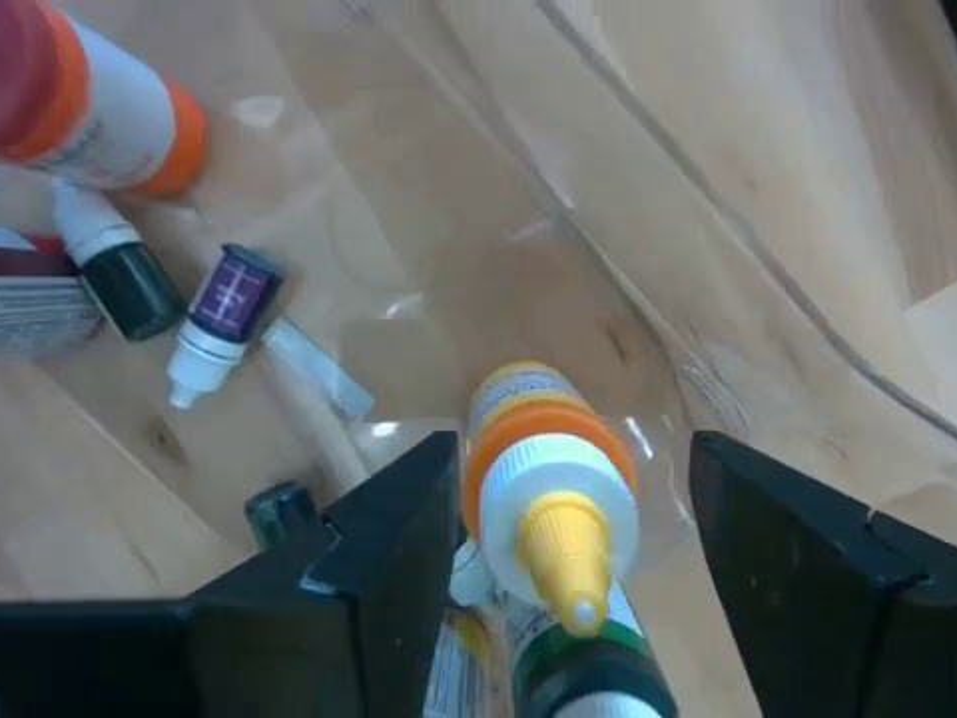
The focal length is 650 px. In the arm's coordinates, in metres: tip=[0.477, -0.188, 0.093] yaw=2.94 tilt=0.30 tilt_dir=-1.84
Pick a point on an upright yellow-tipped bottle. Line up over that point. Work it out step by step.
Upright yellow-tipped bottle: at (555, 513)
Where the gripper would land: (589, 468)
Error right in the image ≈ -0.006 m
Error up in the image ≈ -0.006 m
Image right, in the arm's axes = (cos(yaw), sin(yaw)) = (cos(2.94), sin(2.94)) = (-0.980, 0.200)
Image up, in the arm's axes = (-sin(yaw), cos(yaw)) = (-0.200, -0.980)
Move = error right · image right + error up · image up = -0.006 · (-0.980, 0.200) + (-0.006) · (-0.200, -0.980) = (0.007, 0.005) m
Target = tip + move = (0.477, -0.188) + (0.007, 0.005) = (0.484, -0.183) m
Distance to move = √(0.007² + 0.005²) = 0.009 m
Already lined up (within 0.02 m)? 0.009 < 0.02, so yes
